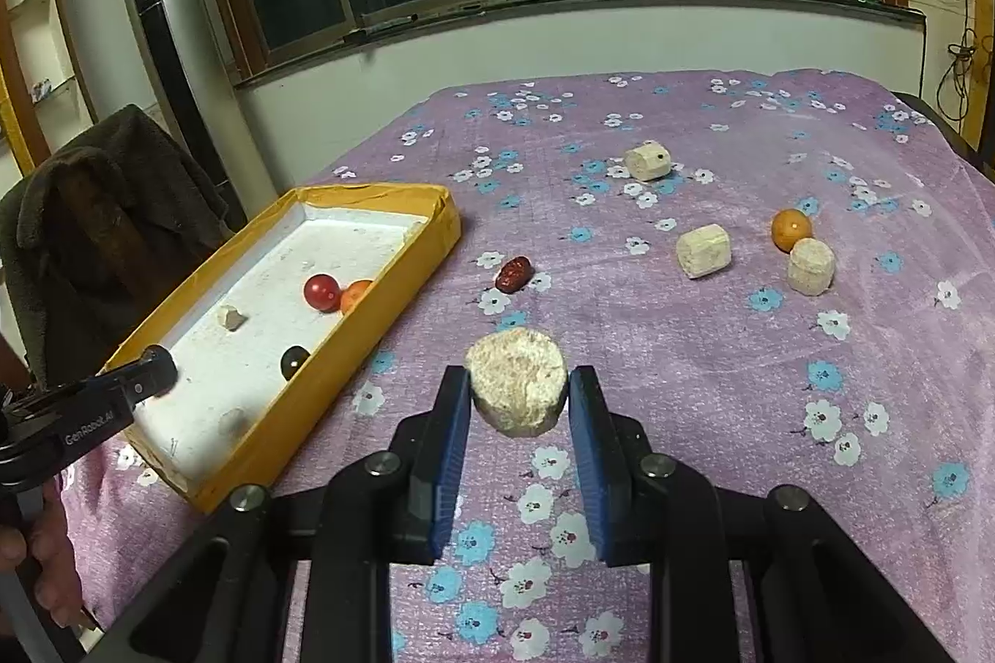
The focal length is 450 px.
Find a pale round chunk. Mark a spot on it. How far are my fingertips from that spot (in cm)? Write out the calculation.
Where the fingertips would meet: pixel (519, 391), depth: about 12.9 cm
Pale round chunk: pixel (515, 367), depth: about 11.5 cm
Forward = object depth - fingertip depth = 11.5 - 12.9 = -1.4 cm
Right of the fingertips: about -0.1 cm
Down from the fingertips: about -1.0 cm
Distance = sqrt(forward^2 + right^2 + down^2) = sqrt((-1.4)^2 + (-0.1)^2 + (-1.0)^2) = 1.7 cm
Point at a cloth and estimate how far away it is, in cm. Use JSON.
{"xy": [860, 404], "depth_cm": 17.8}
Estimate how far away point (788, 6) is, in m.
0.922
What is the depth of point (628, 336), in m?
0.256
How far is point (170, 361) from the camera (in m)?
0.208
